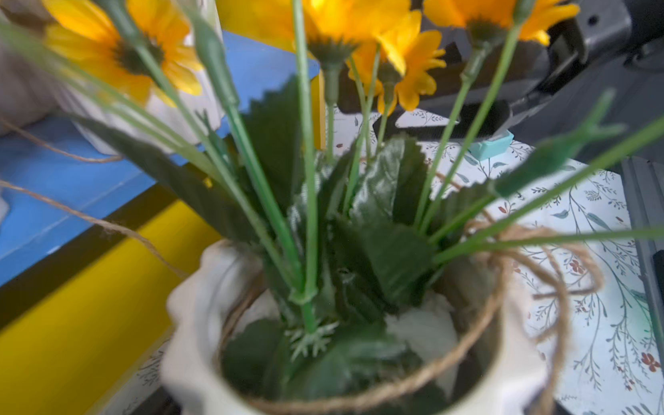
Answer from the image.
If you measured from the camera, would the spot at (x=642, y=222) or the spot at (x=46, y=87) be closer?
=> the spot at (x=46, y=87)
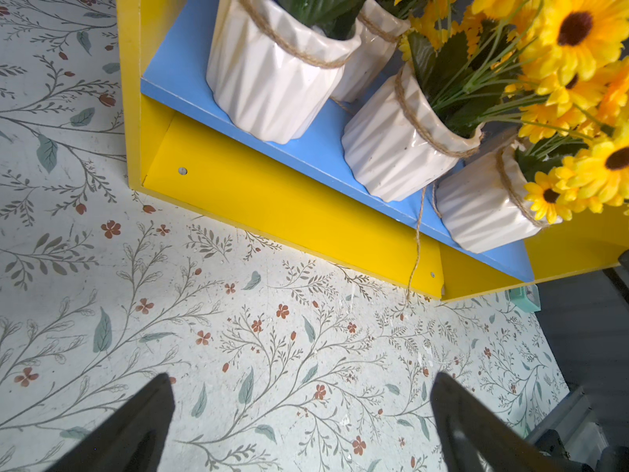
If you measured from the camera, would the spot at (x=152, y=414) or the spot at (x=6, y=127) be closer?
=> the spot at (x=152, y=414)
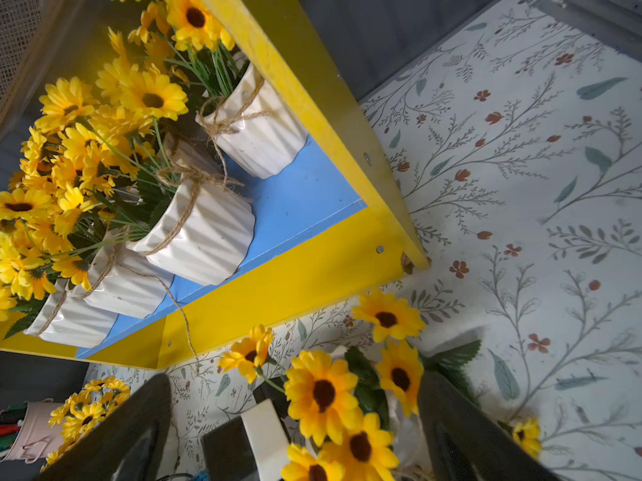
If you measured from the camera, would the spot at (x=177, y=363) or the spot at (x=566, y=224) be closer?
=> the spot at (x=566, y=224)
